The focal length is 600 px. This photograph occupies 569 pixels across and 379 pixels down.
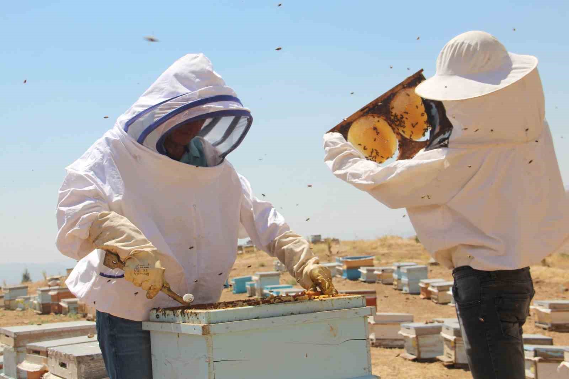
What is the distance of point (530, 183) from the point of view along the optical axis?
11.0ft

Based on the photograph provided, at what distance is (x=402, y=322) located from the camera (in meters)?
8.40

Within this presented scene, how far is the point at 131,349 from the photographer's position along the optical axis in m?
2.84

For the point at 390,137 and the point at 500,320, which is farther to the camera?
the point at 390,137

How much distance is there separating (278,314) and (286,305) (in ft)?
0.18

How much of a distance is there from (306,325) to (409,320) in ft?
20.2

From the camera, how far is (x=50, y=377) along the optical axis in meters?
4.15

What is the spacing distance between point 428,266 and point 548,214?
1392cm

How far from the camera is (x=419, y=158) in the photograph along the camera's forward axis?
3.49 meters

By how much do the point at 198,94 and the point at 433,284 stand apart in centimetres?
928

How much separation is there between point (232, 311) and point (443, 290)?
9641 millimetres

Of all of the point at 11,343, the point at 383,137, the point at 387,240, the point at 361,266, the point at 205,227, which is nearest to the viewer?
the point at 205,227

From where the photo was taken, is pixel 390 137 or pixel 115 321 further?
pixel 390 137

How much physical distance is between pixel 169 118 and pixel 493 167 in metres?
1.81

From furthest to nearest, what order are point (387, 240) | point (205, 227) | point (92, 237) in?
point (387, 240) → point (205, 227) → point (92, 237)

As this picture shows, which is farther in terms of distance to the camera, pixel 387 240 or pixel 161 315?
pixel 387 240

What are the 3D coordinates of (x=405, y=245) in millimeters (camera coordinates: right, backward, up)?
(4617, -22750, -2143)

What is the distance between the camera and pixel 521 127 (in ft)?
11.0

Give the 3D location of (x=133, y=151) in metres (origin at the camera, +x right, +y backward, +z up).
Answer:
(-0.77, -3.04, 0.19)

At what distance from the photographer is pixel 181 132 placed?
129 inches

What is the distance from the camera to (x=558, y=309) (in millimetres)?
8859

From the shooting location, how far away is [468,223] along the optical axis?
345 centimetres

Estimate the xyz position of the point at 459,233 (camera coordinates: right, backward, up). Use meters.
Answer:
(1.00, -3.42, -0.25)
